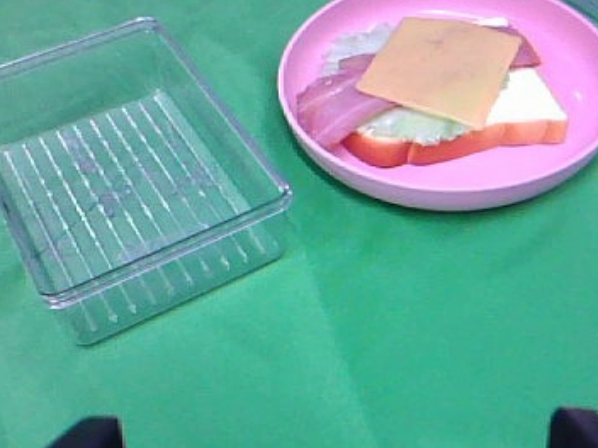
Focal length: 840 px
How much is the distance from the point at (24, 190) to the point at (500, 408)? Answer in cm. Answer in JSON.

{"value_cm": 30.5}

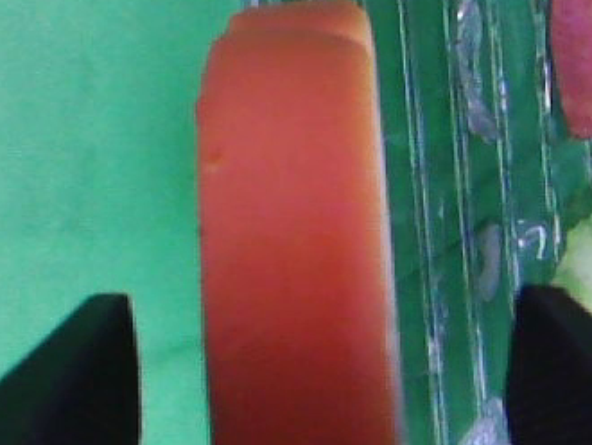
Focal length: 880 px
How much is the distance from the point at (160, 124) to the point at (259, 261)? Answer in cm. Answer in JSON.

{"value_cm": 13.3}

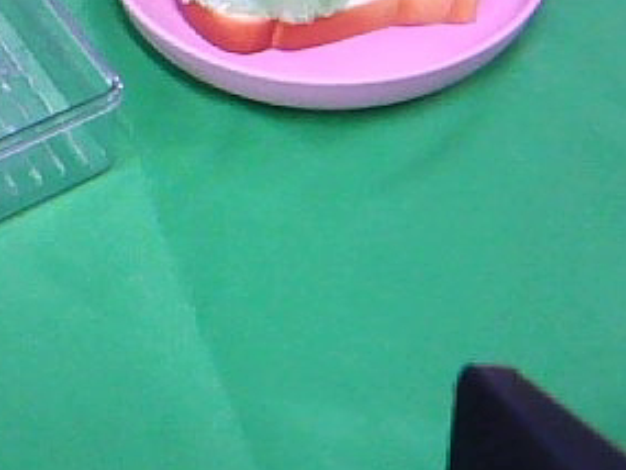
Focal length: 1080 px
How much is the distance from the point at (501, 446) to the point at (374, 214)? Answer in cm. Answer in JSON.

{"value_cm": 34.4}

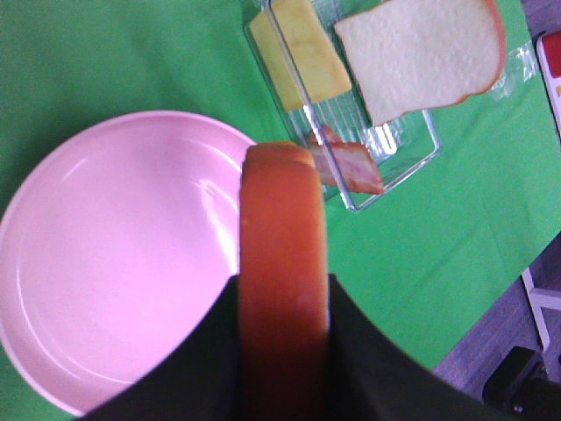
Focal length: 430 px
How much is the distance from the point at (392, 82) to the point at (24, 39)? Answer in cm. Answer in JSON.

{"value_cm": 29.2}

